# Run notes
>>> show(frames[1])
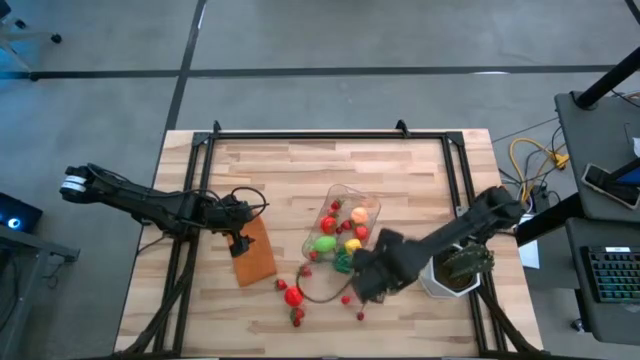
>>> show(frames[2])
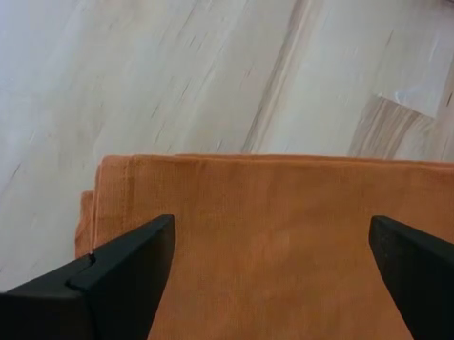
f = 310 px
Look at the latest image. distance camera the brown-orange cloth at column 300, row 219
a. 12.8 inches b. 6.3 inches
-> b. 6.3 inches
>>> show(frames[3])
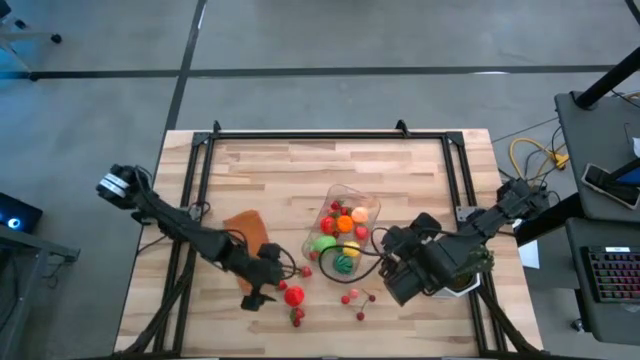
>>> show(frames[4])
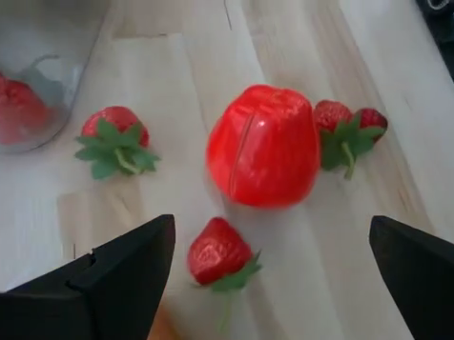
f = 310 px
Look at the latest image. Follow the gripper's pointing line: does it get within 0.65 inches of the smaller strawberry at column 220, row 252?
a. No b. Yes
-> a. No
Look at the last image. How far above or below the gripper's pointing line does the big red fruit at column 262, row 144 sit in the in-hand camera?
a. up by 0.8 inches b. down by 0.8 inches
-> a. up by 0.8 inches
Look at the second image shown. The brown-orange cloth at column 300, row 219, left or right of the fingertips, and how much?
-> right by 0.7 inches
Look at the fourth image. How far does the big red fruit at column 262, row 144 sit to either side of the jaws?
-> left by 0.1 inches
